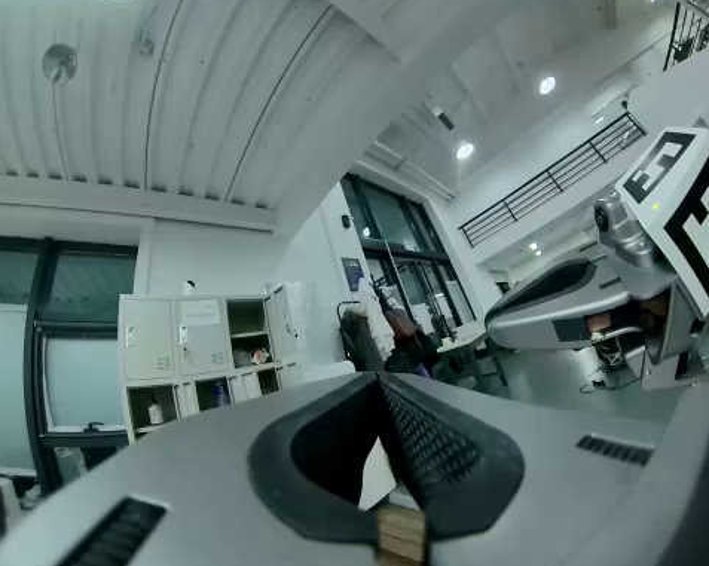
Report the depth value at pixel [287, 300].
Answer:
1371 millimeters or so.
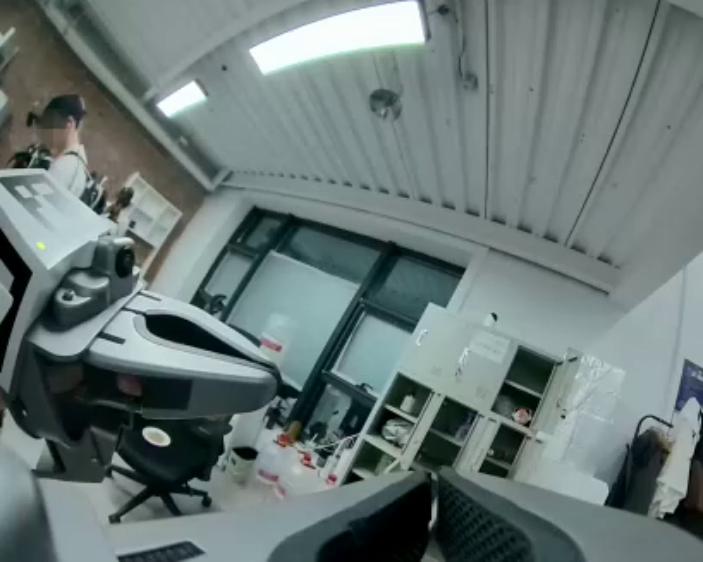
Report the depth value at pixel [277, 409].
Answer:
2518 millimeters or so.
